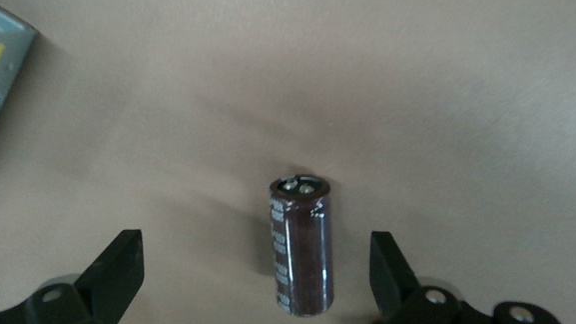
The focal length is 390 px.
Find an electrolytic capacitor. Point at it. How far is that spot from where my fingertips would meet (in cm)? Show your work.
Where the fingertips would meet: at (256, 252), depth: about 16.4 cm
Electrolytic capacitor: at (300, 197), depth: about 17.7 cm
Forward = object depth - fingertip depth = 17.7 - 16.4 = 1.3 cm
Right of the fingertips: about 2.0 cm
Down from the fingertips: about -2.1 cm
Straight-line distance = sqrt(forward^2 + right^2 + down^2) = sqrt(1.3^2 + 2.0^2 + (-2.1)^2) = 3.2 cm
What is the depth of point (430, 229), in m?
0.200
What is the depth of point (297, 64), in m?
0.186
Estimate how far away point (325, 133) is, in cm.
19.2
